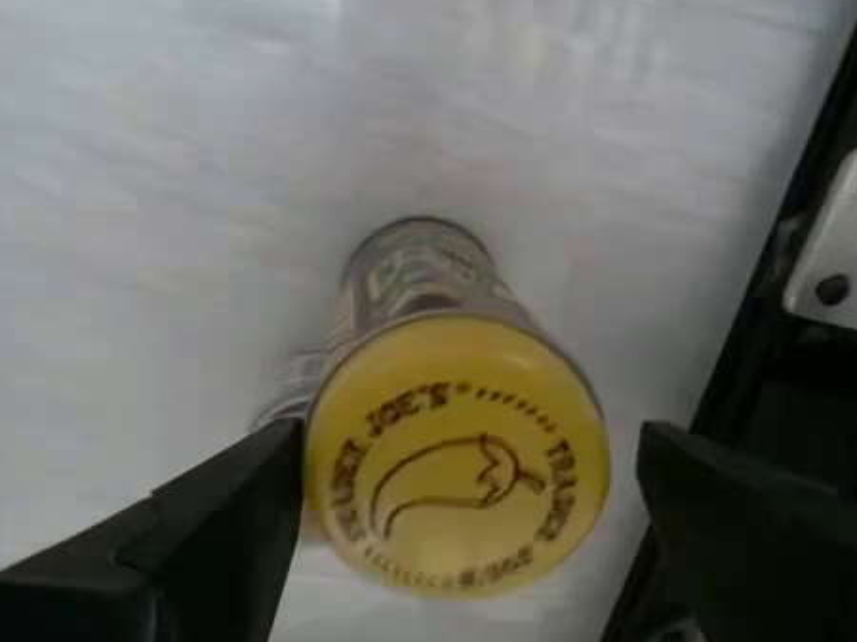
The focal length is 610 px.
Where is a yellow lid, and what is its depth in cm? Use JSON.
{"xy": [459, 460], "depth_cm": 9.1}
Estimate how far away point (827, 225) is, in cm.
17.4
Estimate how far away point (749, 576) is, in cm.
7.8
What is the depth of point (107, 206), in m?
0.177
